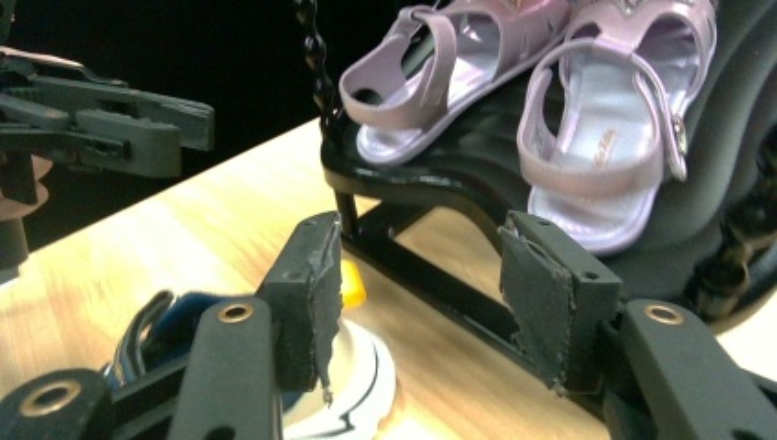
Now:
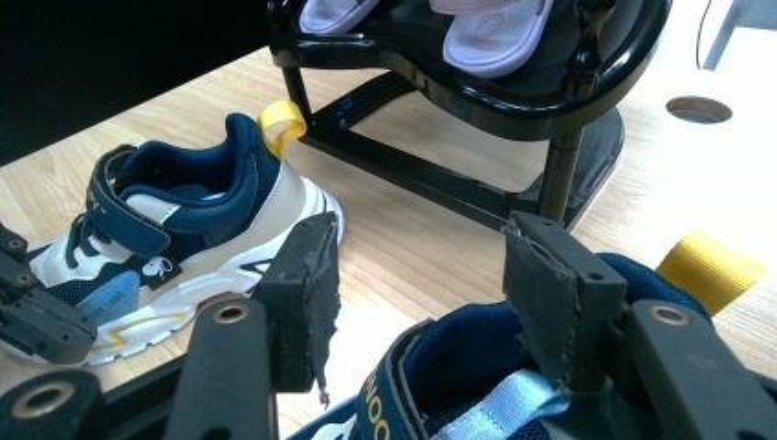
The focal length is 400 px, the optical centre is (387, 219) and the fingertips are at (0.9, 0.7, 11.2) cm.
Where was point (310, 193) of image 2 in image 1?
[361, 352]
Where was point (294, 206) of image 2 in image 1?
[345, 371]
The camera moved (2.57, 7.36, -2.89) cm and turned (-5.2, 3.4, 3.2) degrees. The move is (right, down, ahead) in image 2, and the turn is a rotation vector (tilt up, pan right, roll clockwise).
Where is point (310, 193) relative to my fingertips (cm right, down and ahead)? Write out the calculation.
Same point in image 1: (361, 352)
Lens distortion: small
With the camera's turn undone = (361, 352) rotated by (5.2, -3.4, -3.2) degrees = (344, 315)
Disparity in y = 315 − 193 = 122 px
Pixels from centre = 315 − 219 = 96 px
Depth = (focal length × move down − pixels from centre × move ahead) ÷ disparity = (400 × 7.36 − 96 × (-2.89)) ÷ 122 = (2944 − (-277.44)) ÷ 122 = 3221.44 ÷ 122 = 26.4 cm
Right of the camera = (x − centre x) × depth ÷ focal length = (310 − 387) × 26.4 ÷ 400 = -5.1 cm
Down from the camera = (y − centre y) × depth ÷ focal length = (193 − 219) × 26.4 ÷ 400 = -1.7 cm
From the fingertips = (right, down, depth) − fingertips = (-5.1, -1.7, 26.4) − (0.9, 0.7, 11.2) = (-6.0, -2.4, 15.2) cm
Would the fingertips close on that exact spot? no
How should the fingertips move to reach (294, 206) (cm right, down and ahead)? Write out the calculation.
Same point in image 1: (345, 371)
Lens distortion: small
With the camera's turn undone = (345, 371) rotated by (5.2, -3.4, -3.2) degrees = (330, 334)
Disparity in y = 334 − 206 = 128 px
Pixels from centre = 334 − 219 = 115 px
Depth = (focal length × move down − pixels from centre × move ahead) ÷ disparity = (400 × 7.36 − 115 × (-2.89)) ÷ 128 = (2944 − (-332.35)) ÷ 128 = 3276.35 ÷ 128 = 25.6 cm
Right of the camera = (x − centre x) × depth ÷ focal length = (294 − 387) × 25.6 ÷ 400 = -6.0 cm
Down from the camera = (y − centre y) × depth ÷ focal length = (206 − 219) × 25.6 ÷ 400 = -0.8 cm
From the fingertips = (right, down, depth) − fingertips = (-6.0, -0.8, 25.6) − (0.9, 0.7, 11.2) = (-6.9, -1.5, 14.4) cm
Would the fingertips close on that exact spot? no
